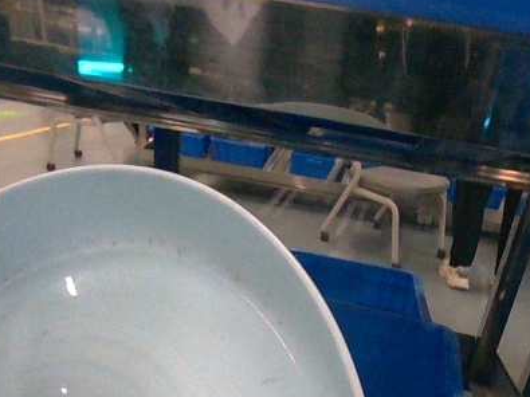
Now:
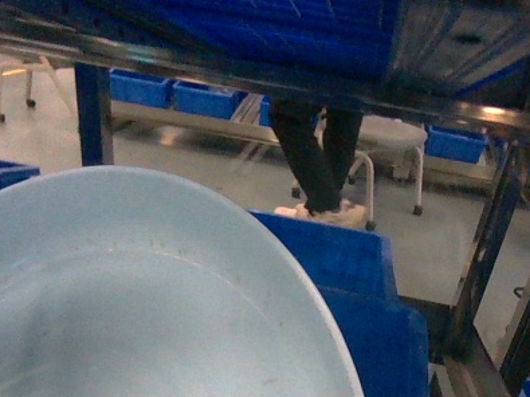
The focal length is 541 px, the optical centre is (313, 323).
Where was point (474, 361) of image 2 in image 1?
[498, 385]
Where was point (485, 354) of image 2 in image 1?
[508, 379]
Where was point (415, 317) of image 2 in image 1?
[448, 335]
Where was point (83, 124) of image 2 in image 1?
hidden
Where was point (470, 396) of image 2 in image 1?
out of view
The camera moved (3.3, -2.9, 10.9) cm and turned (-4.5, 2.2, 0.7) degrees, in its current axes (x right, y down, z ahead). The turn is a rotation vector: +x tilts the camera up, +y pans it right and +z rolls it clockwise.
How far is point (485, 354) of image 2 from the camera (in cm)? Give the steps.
Same point in image 1: (508, 379)
Lens distortion: small
Corrected for the turn = (508, 379) rotated by (4.5, -2.2, -0.7) degrees = (484, 334)
Shift in y = 334 - 354 = -20 px
Pixels from centre = 334 - 323 = 11 px
Depth = (focal length · move down - pixels from centre · move ahead) / shift = (541 · (-2.9) - 11 · 10.9) / (-20) = (-1568.9 - 119.9) / (-20) = -1688.8 / (-20) = 84.4 cm
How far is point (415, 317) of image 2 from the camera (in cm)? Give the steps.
Same point in image 1: (448, 335)
Lens distortion: small
Corrected for the turn = (448, 335) rotated by (4.5, -2.2, -0.7) degrees = (426, 291)
Shift in y = 291 - 317 = -26 px
Pixels from centre = 291 - 323 = -32 px
Depth = (focal length · move down - pixels from centre · move ahead) / shift = (541 · (-2.9) - (-32) · 10.9) / (-26) = (-1568.9 - (-348.8)) / (-26) = -1220.1 / (-26) = 46.9 cm
